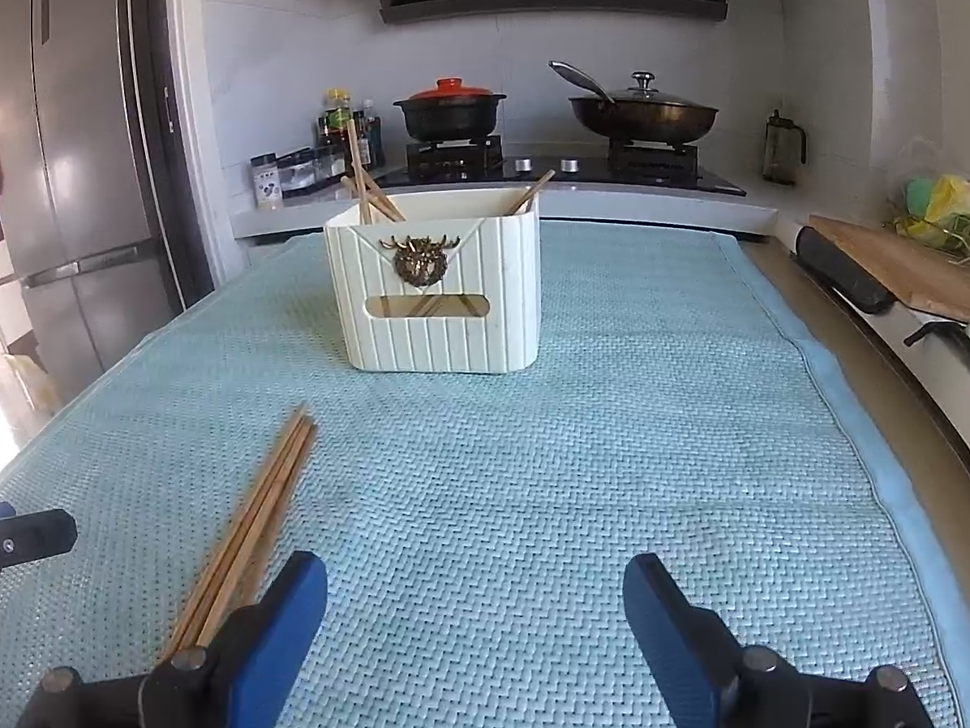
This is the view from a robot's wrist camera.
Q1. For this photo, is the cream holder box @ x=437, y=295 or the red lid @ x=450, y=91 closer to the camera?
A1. The cream holder box is nearer the lens.

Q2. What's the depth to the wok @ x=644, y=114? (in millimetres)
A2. About 769 mm from the camera.

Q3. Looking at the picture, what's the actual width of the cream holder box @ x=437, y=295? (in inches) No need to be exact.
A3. Best guess: 6 in.

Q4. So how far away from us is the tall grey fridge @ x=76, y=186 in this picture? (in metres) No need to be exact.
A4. The camera is 0.82 m from the tall grey fridge @ x=76, y=186.

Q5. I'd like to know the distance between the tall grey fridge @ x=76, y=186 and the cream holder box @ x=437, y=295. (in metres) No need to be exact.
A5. That's roughly 1.15 m.

